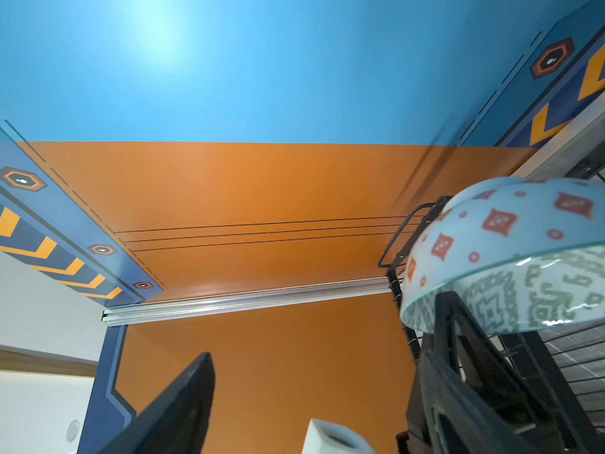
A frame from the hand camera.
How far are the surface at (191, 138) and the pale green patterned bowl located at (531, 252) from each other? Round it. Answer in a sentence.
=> The vector from the surface at (191, 138) to the pale green patterned bowl located at (531, 252) has a length of 36 centimetres.
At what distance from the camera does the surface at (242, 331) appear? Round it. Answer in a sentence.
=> The surface at (242, 331) sits 83 centimetres from the camera.
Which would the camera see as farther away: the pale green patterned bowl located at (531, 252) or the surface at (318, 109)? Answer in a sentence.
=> Between the pale green patterned bowl located at (531, 252) and the surface at (318, 109), the greater distance from the camera belongs to the surface at (318, 109).
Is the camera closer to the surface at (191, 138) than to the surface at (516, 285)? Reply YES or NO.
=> NO.
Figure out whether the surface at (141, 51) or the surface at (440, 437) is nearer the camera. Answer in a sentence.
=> For the surface at (440, 437) versus the surface at (141, 51), closer to the camera is the surface at (440, 437).
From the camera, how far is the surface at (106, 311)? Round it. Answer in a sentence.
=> The distance between the lens and the surface at (106, 311) is 79 centimetres.
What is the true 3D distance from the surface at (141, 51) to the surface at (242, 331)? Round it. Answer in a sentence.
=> The direct distance between the surface at (141, 51) and the surface at (242, 331) works out to 75 centimetres.
